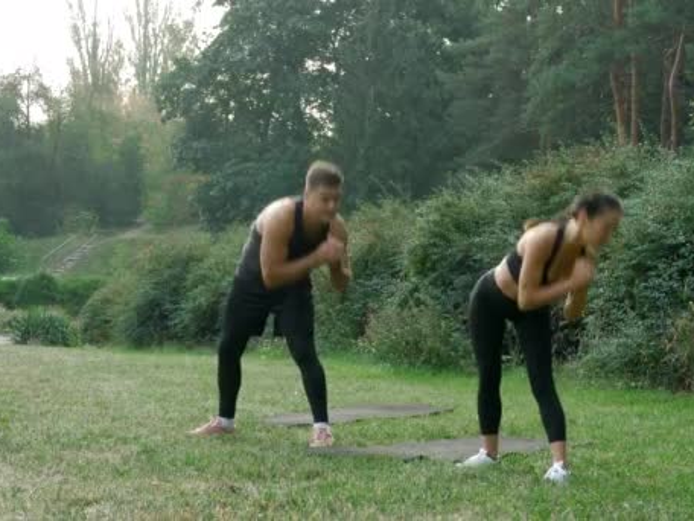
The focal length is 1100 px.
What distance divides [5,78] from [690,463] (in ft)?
194

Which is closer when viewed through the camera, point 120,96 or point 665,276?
point 665,276

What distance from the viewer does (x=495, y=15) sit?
127 ft

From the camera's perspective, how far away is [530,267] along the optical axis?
5714mm

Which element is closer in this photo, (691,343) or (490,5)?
(691,343)

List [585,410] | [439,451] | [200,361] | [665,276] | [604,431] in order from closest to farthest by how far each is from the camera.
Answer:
[439,451], [604,431], [585,410], [665,276], [200,361]

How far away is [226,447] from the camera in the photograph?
6794 millimetres

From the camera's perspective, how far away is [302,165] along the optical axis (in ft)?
145

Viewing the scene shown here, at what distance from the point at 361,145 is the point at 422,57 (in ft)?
14.3

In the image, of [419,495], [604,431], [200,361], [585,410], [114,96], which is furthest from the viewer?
[114,96]

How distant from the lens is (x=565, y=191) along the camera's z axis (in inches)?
645

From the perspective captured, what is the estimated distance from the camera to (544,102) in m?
33.7

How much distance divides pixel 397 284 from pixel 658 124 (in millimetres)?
17610

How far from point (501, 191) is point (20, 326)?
41.7 feet

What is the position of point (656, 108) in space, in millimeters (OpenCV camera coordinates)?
(9423, -4611, 33706)

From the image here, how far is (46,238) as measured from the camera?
204 ft

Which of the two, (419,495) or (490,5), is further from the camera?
(490,5)

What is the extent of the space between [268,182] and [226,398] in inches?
1437

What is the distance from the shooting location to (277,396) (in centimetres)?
1073

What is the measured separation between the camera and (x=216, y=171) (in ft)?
151

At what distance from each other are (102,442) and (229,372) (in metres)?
1.01

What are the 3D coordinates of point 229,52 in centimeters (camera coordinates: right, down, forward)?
(-487, -858, 4510)

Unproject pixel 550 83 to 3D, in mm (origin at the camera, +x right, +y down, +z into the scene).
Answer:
(5932, -5181, 32236)
